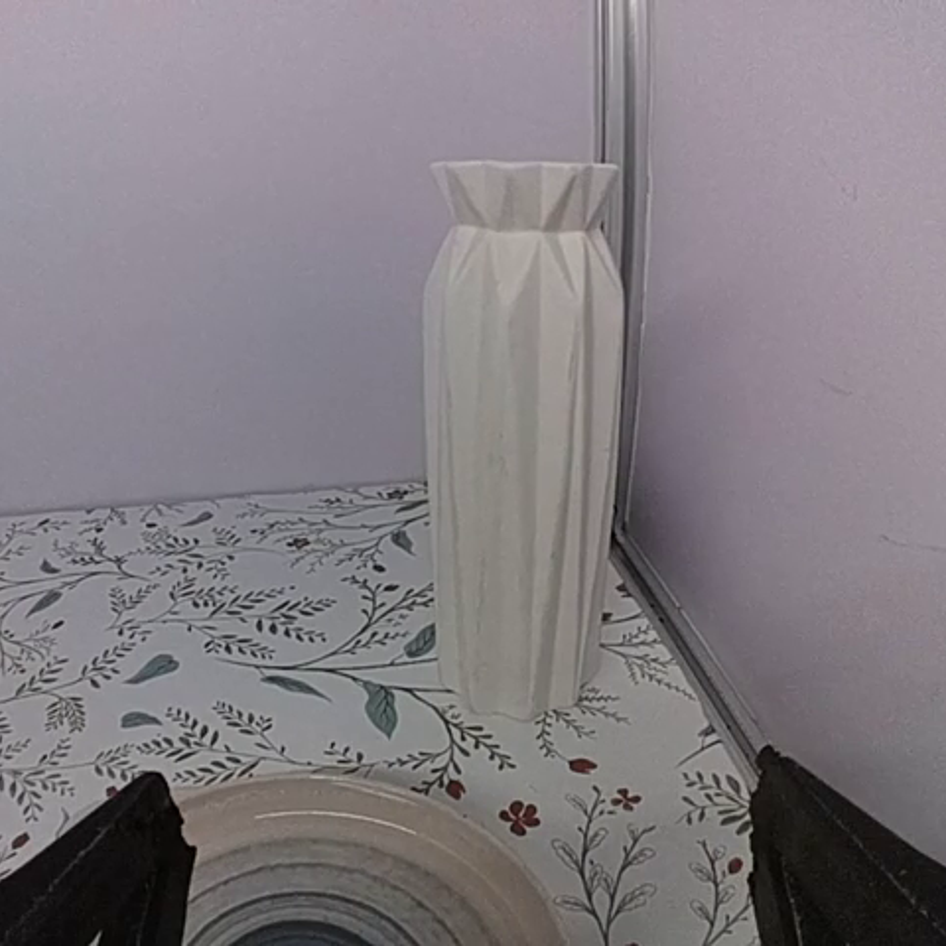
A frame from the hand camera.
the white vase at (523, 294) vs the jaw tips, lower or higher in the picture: higher
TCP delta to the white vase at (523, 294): 0.8 inches to the right / 1.8 inches up / 6.3 inches forward
